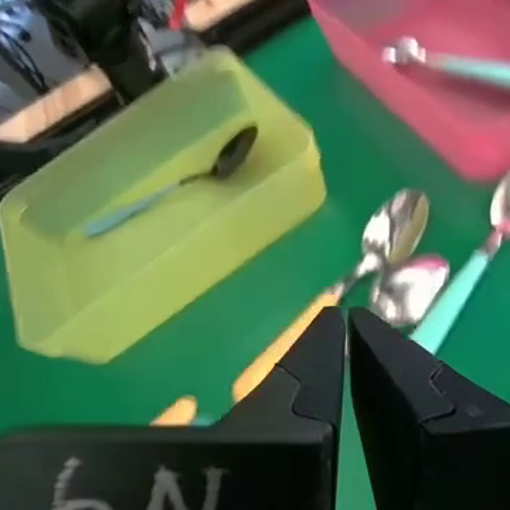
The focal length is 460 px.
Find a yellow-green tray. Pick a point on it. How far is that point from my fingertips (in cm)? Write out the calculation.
Where the fingertips would meet: at (353, 330), depth ≈ 10.9 cm
Yellow-green tray: at (128, 242), depth ≈ 42.7 cm
Ahead = object depth - fingertip depth = 42.7 - 10.9 = 31.8 cm
Right of the fingertips ≈ -17.8 cm
Down from the fingertips ≈ -2.7 cm
Distance = √(ahead² + right² + down²) = √(31.8² + (-17.8)² + (-2.7)²) = 36.5 cm
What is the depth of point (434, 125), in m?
0.33
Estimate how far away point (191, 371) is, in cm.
33.8
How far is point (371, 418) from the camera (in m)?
0.08
